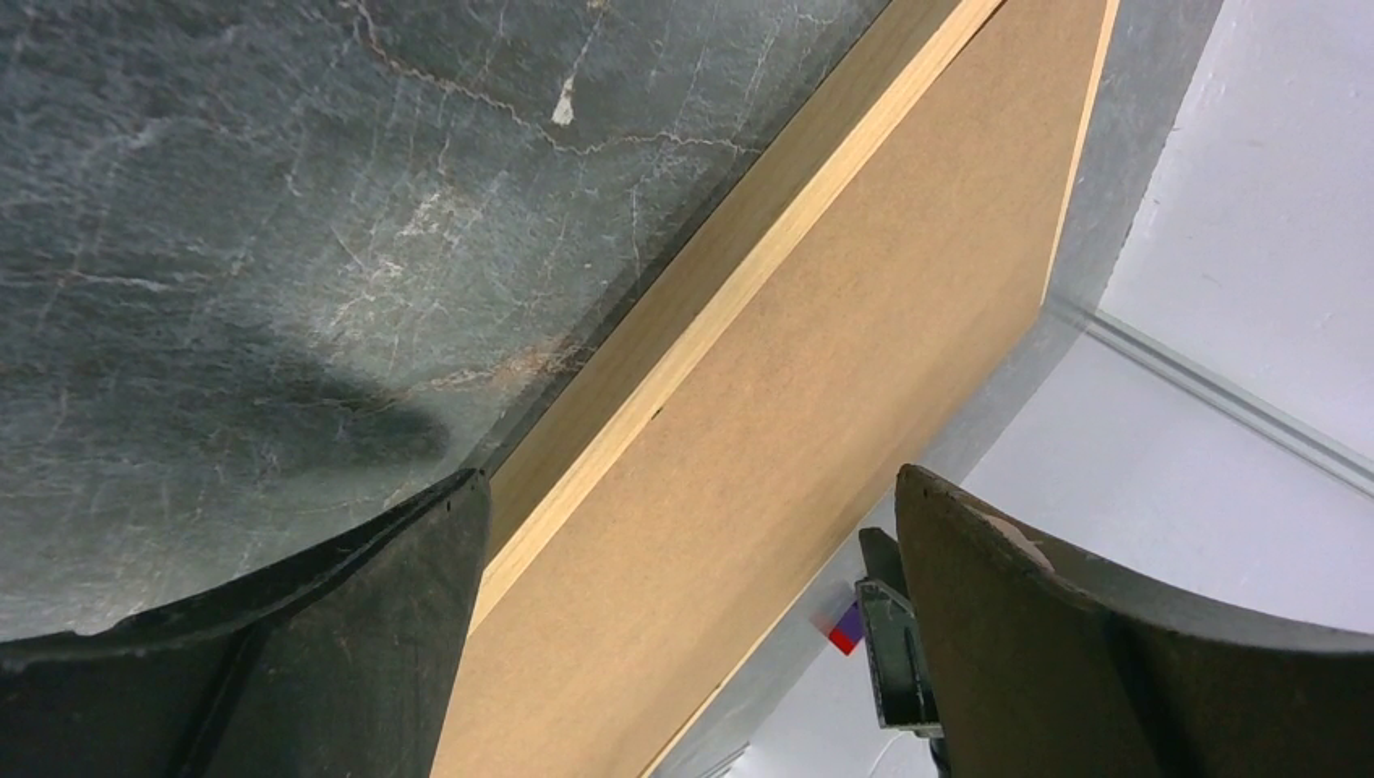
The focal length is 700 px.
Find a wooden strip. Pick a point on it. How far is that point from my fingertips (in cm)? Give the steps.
Where the fingertips would meet: pixel (689, 478), depth ≈ 14.9 cm
Wooden strip: pixel (741, 243), depth ≈ 16.3 cm
Forward = object depth − fingertip depth = 16.3 − 14.9 = 1.4 cm
Right of the fingertips ≈ 1.2 cm
Down from the fingertips ≈ -5.3 cm
Straight-line distance = √(forward² + right² + down²) = √(1.4² + 1.2² + (-5.3)²) = 5.6 cm
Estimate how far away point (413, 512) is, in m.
0.112
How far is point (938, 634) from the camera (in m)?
0.119
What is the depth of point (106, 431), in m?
0.096
